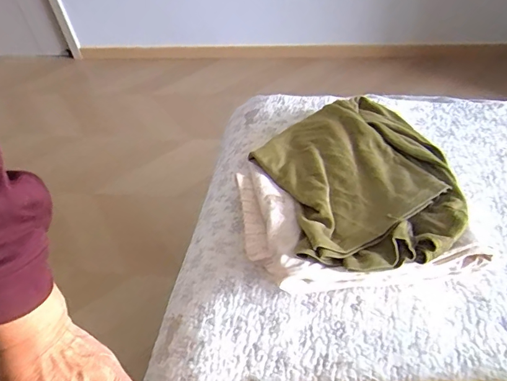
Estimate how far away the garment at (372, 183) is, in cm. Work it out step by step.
Edge pixels: (337, 100), (420, 263)
Actual size: about 21.4 cm
Size in pixels = sqrt((420 - 337)^2 + (263 - 100)^2) = 183 px
Focal length: about 420 px
Depth = focal length * actual size / size in pixels = 420 * 21.4 / 183 = 49.1 cm
